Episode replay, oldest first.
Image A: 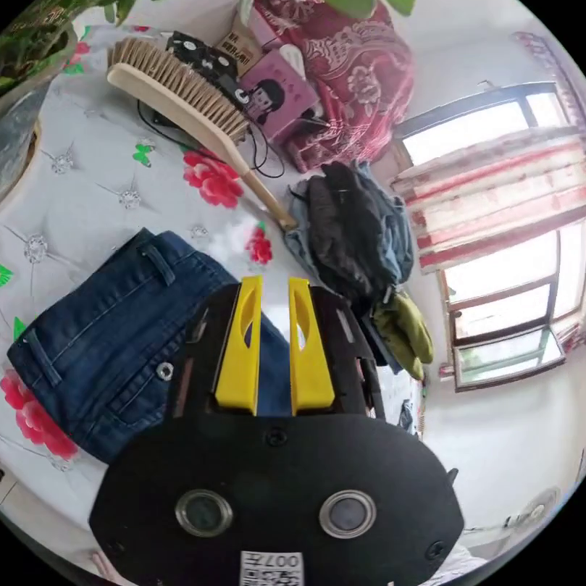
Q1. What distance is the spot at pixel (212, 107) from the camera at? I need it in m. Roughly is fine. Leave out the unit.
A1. 0.26

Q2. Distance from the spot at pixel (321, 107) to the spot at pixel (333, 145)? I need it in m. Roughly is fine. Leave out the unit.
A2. 0.17

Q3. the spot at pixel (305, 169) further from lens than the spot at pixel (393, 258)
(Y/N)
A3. Y

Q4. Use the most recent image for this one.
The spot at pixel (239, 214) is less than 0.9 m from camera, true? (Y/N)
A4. Y

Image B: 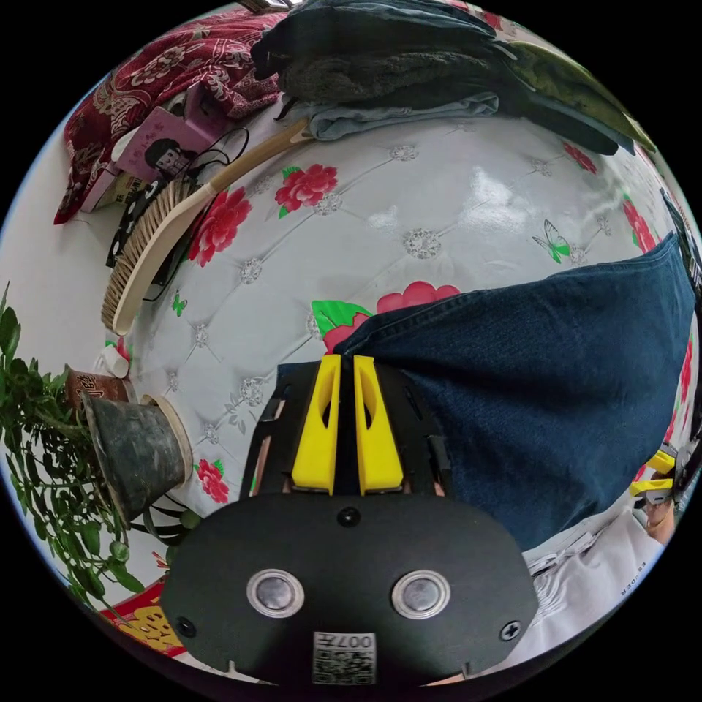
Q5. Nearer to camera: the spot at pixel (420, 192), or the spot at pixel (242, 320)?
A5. spot at pixel (420, 192)

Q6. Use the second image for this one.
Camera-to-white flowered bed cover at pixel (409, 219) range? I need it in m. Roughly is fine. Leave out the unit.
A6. 0.18

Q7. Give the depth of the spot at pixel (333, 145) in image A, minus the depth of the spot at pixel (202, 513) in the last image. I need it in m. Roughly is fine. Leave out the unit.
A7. 0.30

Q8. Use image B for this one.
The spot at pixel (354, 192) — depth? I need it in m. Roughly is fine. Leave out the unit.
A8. 0.19

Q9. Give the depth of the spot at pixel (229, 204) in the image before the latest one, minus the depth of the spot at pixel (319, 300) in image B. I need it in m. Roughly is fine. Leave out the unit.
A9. 0.16

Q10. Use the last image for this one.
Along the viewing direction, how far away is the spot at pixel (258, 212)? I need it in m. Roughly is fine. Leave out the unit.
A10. 0.22

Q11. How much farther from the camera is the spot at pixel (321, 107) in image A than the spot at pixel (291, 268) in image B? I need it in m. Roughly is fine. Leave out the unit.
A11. 0.22

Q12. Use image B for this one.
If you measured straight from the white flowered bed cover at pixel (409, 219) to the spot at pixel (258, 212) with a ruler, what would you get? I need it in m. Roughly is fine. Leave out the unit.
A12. 0.20

